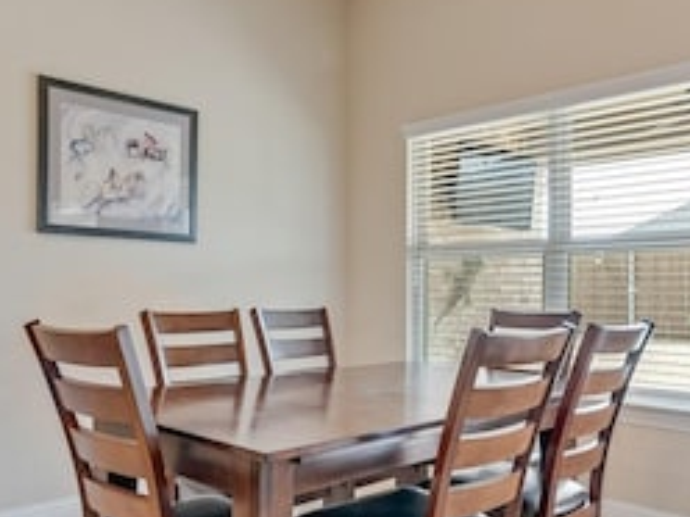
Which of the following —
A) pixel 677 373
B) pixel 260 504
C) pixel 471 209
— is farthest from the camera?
pixel 471 209

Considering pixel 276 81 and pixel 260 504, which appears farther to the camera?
pixel 276 81

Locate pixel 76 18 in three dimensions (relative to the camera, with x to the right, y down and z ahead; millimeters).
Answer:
(-1187, -1053, 3126)

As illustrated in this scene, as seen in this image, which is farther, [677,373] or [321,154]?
[321,154]

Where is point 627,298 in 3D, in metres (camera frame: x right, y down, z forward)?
(1.25, 0.19, 3.17)

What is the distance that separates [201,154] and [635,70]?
80.4 inches

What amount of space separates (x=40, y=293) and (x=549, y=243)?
2338 mm

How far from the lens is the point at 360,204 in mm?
4281

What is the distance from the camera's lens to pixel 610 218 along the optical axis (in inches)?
127

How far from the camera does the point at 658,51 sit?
120 inches

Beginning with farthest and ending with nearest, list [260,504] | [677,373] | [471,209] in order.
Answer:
[471,209]
[677,373]
[260,504]

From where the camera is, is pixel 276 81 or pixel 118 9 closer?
pixel 118 9

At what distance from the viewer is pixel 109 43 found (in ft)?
10.6

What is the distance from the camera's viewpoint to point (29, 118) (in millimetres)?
2949

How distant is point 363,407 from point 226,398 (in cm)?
42

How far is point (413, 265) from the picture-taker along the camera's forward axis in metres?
4.03

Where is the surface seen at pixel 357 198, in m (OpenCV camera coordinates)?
(0.07, -0.35, 4.29)

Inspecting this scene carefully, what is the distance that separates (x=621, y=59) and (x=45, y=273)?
2.66 m

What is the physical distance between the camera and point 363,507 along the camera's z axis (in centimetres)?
191

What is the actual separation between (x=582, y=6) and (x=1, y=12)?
8.28 feet

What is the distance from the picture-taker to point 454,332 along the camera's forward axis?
3.84 meters

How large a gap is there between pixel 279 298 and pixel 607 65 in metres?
2.00

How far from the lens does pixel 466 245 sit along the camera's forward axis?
12.4 feet
